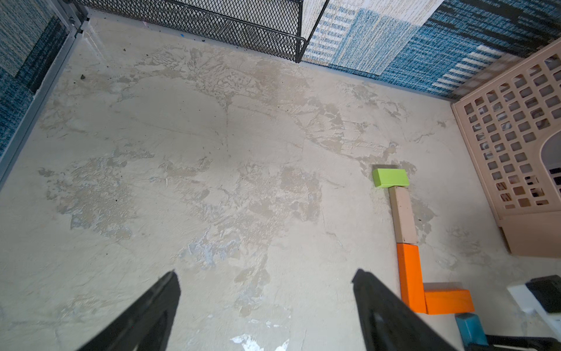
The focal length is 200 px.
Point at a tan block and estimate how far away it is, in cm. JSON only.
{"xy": [400, 200], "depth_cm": 34.0}
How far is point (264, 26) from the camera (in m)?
0.34
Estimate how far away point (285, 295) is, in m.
0.27
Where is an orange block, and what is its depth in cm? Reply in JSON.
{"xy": [408, 251], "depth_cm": 31.3}
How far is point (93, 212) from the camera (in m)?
0.25
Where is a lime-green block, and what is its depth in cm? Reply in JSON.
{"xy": [388, 177], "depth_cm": 34.8}
